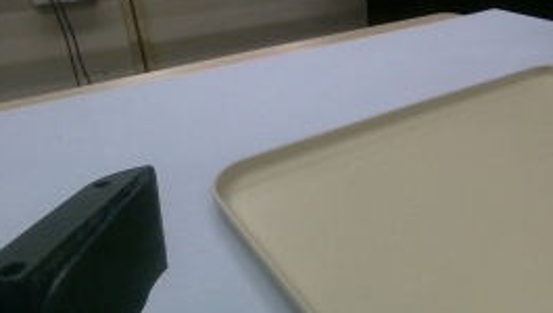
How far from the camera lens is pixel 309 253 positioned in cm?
24.5

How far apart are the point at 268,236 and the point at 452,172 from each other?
134 millimetres

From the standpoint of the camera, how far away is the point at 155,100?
45.2cm

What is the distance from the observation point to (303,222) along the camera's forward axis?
0.269 m

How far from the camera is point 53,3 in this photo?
4.497ft

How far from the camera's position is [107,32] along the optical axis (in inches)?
57.71

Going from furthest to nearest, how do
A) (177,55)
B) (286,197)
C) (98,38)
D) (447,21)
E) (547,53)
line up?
(177,55) → (98,38) → (447,21) → (547,53) → (286,197)

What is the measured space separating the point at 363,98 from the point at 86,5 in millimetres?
1244

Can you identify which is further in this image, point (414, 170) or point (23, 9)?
point (23, 9)

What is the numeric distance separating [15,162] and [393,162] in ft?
0.939

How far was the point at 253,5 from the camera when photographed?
1624 mm

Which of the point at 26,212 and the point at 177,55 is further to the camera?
the point at 177,55

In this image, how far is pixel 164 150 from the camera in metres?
0.363

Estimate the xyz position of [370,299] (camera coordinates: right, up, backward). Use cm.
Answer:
(4.5, -6.8, -21.3)

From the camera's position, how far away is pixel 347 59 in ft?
1.711

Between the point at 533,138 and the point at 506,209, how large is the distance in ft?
0.328

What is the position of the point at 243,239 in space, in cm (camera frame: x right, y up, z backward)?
(-1.8, -4.5, -25.3)
